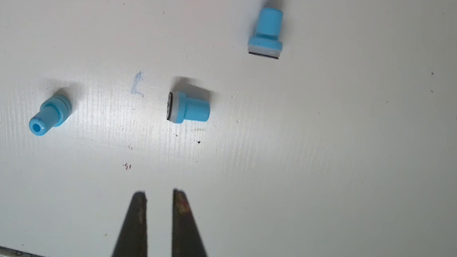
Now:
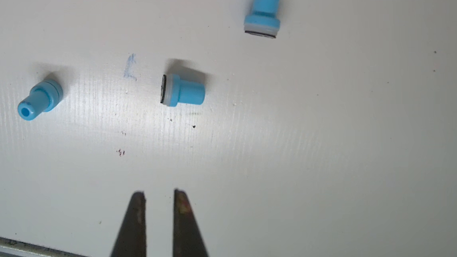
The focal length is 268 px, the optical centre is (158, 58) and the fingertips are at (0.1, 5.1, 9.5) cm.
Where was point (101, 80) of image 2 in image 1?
[109, 96]
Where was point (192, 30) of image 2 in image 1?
[198, 49]
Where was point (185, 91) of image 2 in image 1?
[190, 108]
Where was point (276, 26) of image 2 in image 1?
[279, 48]
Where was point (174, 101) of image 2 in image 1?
[180, 118]
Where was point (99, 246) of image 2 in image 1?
[102, 256]
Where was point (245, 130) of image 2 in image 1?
[249, 145]
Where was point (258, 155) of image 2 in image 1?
[261, 170]
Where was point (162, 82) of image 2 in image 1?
[169, 99]
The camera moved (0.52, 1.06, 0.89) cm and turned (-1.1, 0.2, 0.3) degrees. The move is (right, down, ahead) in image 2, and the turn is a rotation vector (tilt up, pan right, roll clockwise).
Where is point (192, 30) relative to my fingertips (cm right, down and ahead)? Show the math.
Match in image 1: (198, 49)
Lens distortion: small, but non-square pixels can throw off triangulation
Estimated depth ≈ 22.9 cm
Right of the camera = (x - centre x) × depth / focal length = (192 - 158) × 22.9 / 268 = 2.9 cm
Down from the camera = (y - centre y) × depth / focal length = (30 - 58) × 22.9 / 268 = -2.4 cm
From the fingertips = (right, down, depth) - fingertips = (2.9, -2.4, 22.9) - (0.1, 5.1, 9.5) = (2.8, -7.5, 13.4) cm
If I closed now, would that point be between the fingertips? no
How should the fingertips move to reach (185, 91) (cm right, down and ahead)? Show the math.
Match in image 1: (190, 108)
Lens distortion: small, but non-square pixels can throw off triangulation
Estimated depth ≈ 22.6 cm
Right of the camera ≈ 2.3 cm
Down from the camera ≈ 2.6 cm
From the fingertips = (right, down, depth) - fingertips = (2.3, 2.6, 22.6) - (0.1, 5.1, 9.5) = (2.2, -2.5, 13.1) cm
If I closed now, would that point be between the fingertips? no
